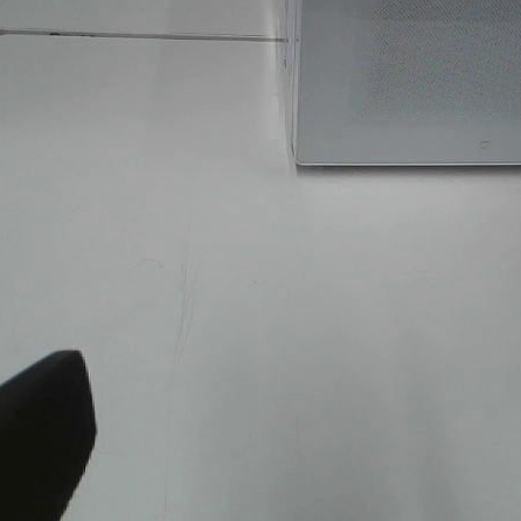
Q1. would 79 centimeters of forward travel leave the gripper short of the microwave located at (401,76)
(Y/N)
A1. N.

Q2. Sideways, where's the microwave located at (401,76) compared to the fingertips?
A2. 2.5 inches to the right to line up with the microwave located at (401,76).

